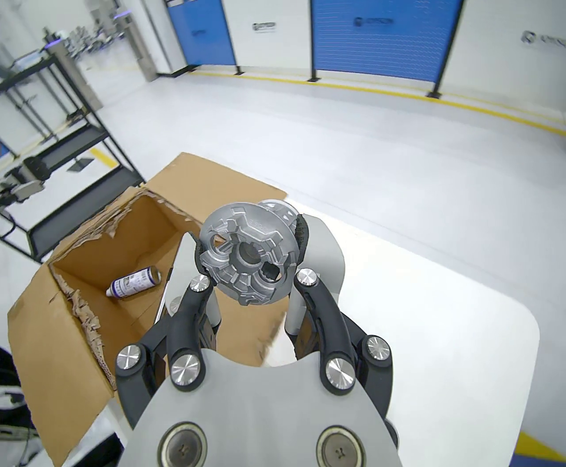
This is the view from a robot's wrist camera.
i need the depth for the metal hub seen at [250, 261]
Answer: 115 mm
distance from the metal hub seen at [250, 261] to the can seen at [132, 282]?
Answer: 438 mm
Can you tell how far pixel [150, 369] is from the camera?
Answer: 70 mm
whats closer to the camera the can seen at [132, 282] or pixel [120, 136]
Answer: The can seen at [132, 282]
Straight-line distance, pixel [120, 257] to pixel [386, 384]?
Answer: 548 mm
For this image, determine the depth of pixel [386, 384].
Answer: 64 mm
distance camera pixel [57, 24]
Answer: 3250 mm
